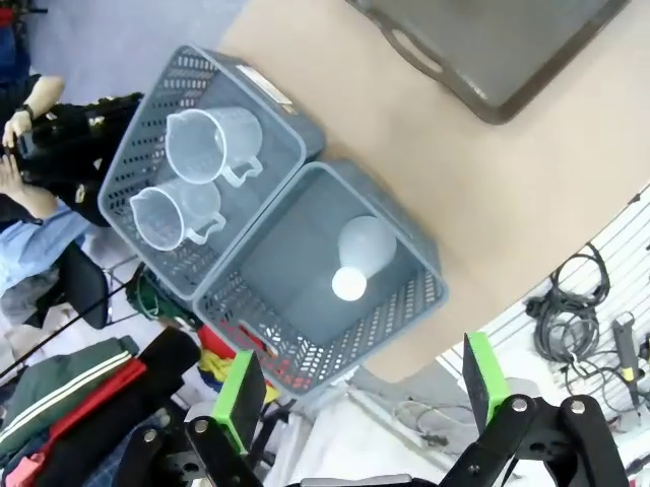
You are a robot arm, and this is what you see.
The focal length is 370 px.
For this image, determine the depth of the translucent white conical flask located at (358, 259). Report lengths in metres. 0.456 m
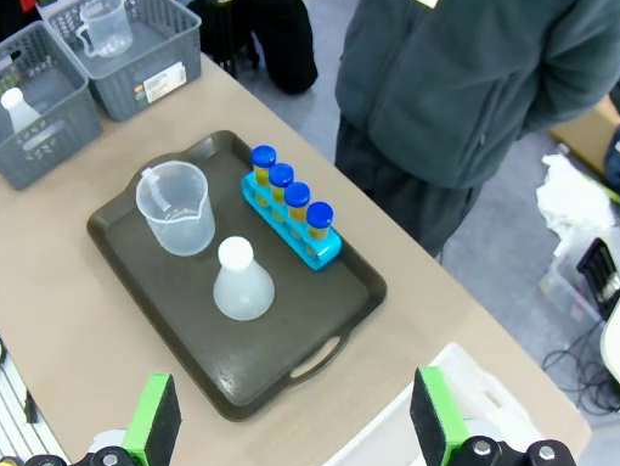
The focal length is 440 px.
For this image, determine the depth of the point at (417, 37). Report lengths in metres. 0.592 m
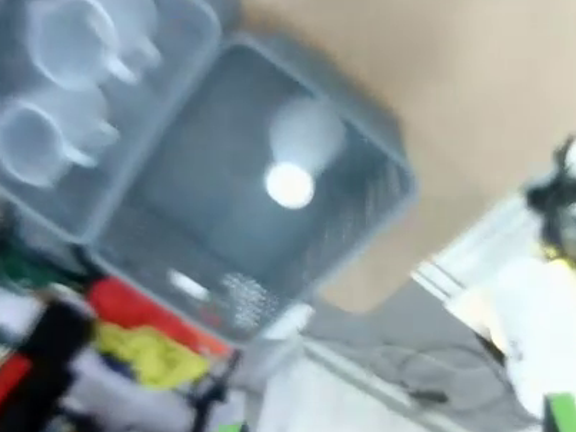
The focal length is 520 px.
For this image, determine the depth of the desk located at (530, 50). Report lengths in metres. 0.492 m
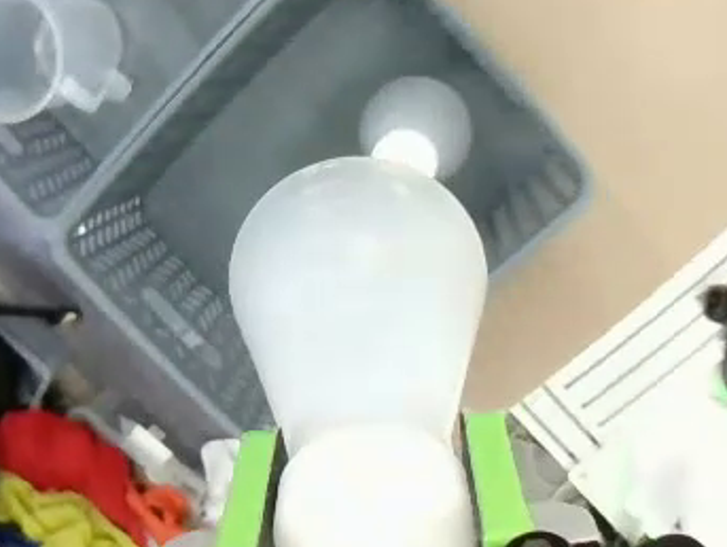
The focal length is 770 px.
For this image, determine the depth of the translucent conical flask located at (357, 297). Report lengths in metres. 0.177 m
